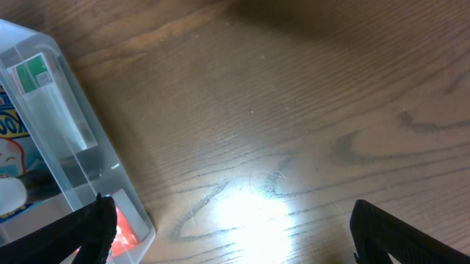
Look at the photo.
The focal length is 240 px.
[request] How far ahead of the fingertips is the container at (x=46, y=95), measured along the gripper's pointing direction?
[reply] 18.9 cm
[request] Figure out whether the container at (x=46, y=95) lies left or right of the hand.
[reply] left
